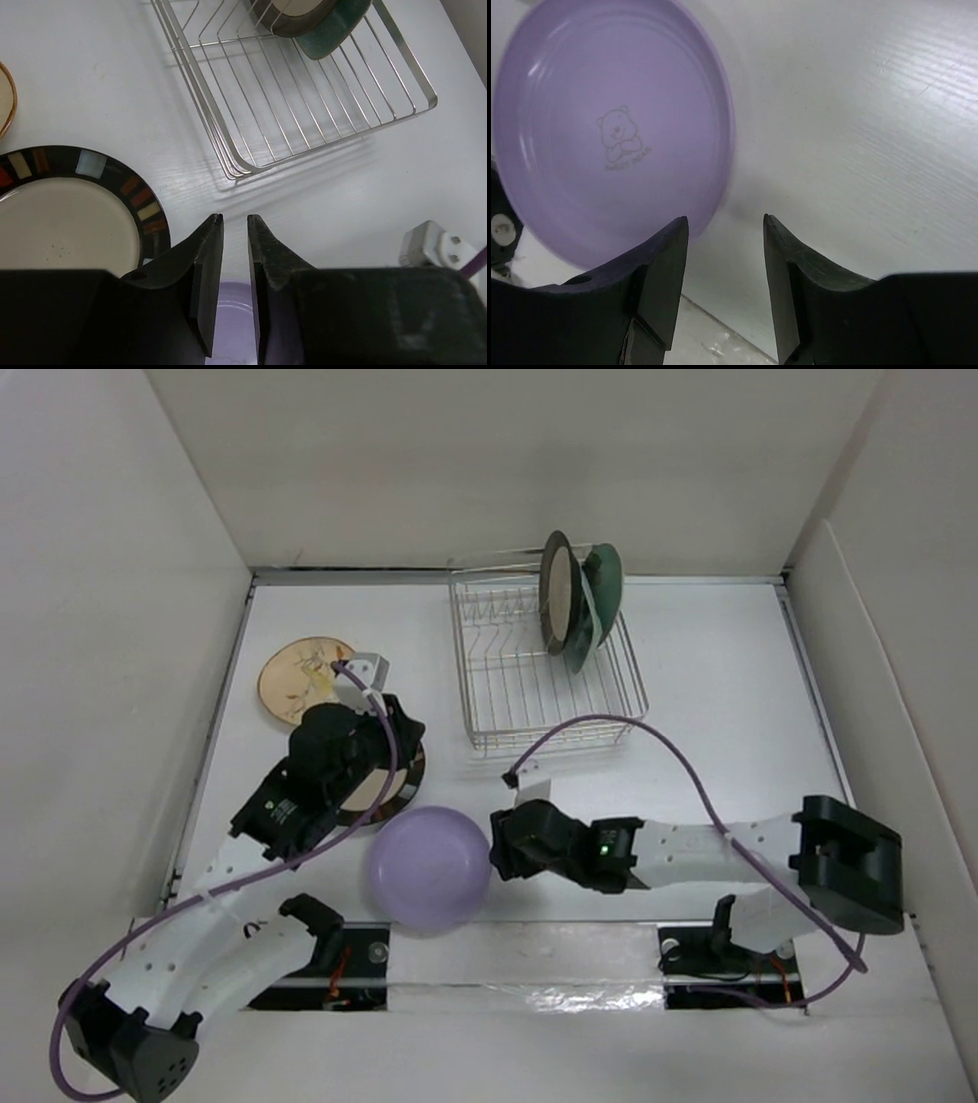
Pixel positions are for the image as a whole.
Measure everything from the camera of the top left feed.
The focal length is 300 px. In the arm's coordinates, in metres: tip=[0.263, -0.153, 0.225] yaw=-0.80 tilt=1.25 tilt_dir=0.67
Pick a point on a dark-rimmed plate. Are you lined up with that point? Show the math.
Dark-rimmed plate: at (69, 220)
Going straight down, the gripper lands at: (186, 262)
Offset right in the image ~ -0.127 m
Offset up in the image ~ 0.037 m
Image right, in the arm's axes = (cos(yaw), sin(yaw)) = (cos(-0.80), sin(-0.80)) = (0.697, -0.717)
Image up, in the arm's axes = (-sin(yaw), cos(yaw)) = (0.717, 0.697)
Move = offset right * image right + offset up * image up = -0.127 * (0.697, -0.717) + 0.037 * (0.717, 0.697) = (-0.062, 0.117) m
Target = tip + move = (0.263, -0.153) + (-0.062, 0.117) = (0.201, -0.036) m
Distance to move = sqrt((-0.062)**2 + 0.117**2) = 0.132 m
Lined up (within 0.02 m)? 0.132 >= 0.02, so no
